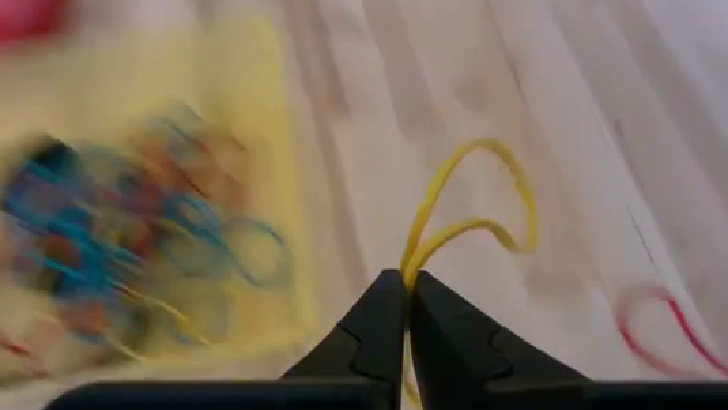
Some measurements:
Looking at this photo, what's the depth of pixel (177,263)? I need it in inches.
10.0 inches
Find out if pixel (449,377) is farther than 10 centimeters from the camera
no
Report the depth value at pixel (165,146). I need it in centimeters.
28.0 centimeters
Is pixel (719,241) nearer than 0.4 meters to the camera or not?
yes
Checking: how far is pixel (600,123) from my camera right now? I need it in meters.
0.288 meters
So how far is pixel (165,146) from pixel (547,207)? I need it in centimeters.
24.2 centimeters
